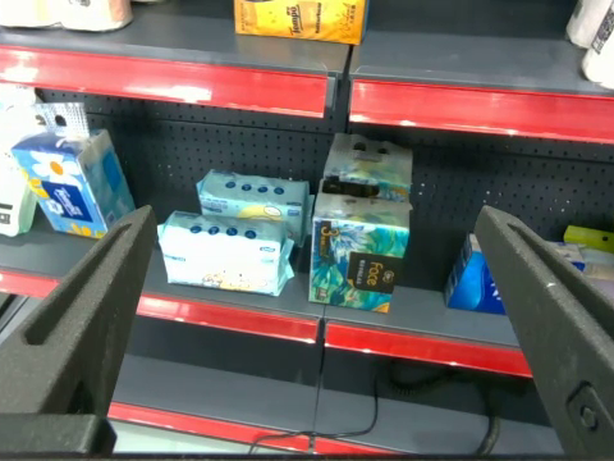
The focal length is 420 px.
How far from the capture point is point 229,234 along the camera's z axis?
26.68 inches

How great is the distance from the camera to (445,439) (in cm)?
92.0

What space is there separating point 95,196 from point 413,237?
61.2 centimetres

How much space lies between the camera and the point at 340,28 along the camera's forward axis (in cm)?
47.1

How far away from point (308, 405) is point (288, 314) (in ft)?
1.212

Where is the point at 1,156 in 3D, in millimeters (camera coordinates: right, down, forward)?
(-601, -145, 791)

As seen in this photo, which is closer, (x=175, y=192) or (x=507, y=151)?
(x=507, y=151)

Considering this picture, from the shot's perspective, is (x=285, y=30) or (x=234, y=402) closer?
(x=285, y=30)

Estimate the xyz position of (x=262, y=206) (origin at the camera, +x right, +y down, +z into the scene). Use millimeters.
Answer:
(-80, -42, 750)

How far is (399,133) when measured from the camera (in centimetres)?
78.3

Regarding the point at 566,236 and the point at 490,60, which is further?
the point at 566,236

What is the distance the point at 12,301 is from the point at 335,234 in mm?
1251

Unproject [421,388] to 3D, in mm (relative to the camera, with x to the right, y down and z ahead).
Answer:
(267, 371, 989)

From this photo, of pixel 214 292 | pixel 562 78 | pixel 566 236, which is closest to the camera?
pixel 562 78

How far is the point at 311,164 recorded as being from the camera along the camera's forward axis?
2.799 ft

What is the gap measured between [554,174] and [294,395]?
70.5 cm

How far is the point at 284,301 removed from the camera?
0.707 meters

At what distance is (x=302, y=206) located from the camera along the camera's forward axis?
755mm

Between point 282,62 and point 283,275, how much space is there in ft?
1.249

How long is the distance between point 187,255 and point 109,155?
262 millimetres

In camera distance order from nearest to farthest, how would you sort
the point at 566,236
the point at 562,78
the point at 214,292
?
1. the point at 562,78
2. the point at 214,292
3. the point at 566,236

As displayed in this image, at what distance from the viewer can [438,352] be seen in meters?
0.670

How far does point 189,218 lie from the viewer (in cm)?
71.4
